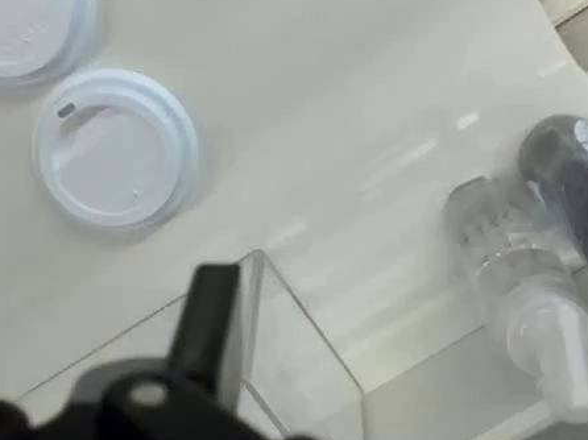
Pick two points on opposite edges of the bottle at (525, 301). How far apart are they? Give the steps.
Physical span ≈ 4.4 cm
Opposite edges: (486, 320), (571, 281)
Apparent span = √((571 − 486)² + (320 − 281)²) = 94 px
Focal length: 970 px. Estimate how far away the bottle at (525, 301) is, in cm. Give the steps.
Distance = focal length × physical span ÷ apparent span = 970 × 4.4 ÷ 94 = 45.4 cm
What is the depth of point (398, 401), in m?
0.554
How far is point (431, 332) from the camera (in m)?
0.572
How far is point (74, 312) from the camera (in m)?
0.568
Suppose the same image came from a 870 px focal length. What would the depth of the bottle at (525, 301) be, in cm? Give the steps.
Distance = focal length × physical span ÷ apparent span = 870 × 4.4 ÷ 94 = 40.7 cm
